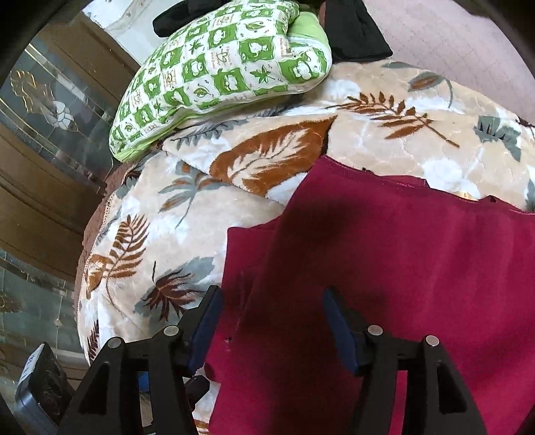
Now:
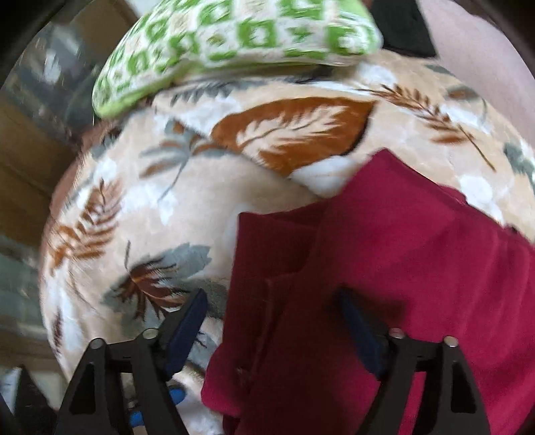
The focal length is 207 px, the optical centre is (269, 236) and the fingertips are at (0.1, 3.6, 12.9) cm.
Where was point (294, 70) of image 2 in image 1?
[271, 102]
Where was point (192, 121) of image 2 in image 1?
[194, 161]
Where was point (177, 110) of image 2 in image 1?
[182, 153]
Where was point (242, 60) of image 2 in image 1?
[226, 104]
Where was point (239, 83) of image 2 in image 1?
[227, 124]
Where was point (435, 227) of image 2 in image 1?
[383, 213]
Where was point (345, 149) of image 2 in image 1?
[310, 165]
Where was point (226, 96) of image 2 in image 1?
[218, 137]
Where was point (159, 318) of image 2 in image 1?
[179, 316]
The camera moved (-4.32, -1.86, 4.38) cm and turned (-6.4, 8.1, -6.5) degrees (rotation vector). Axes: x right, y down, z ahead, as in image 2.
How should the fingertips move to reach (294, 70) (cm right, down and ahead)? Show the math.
In image 1: (271, 102)
Lens distortion: too large to triangulate
Estimated depth ≈ 19.7 cm
Right of the camera ≈ 3.2 cm
Down from the camera ≈ -21.1 cm
From the fingertips = (right, down, depth) - fingertips = (3.2, -21.1, 19.7) - (0.1, 3.6, 12.9) = (3.1, -24.7, 6.8) cm
Would the fingertips close on that exact spot? no
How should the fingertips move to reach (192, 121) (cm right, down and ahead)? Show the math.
In image 1: (194, 161)
Lens distortion: too large to triangulate
Estimated depth ≈ 21.4 cm
Right of the camera ≈ -9.5 cm
Down from the camera ≈ -14.3 cm
From the fingertips = (right, down, depth) - fingertips = (-9.5, -14.3, 21.4) - (0.1, 3.6, 12.9) = (-9.6, -17.9, 8.5) cm
Would the fingertips close on that exact spot? no
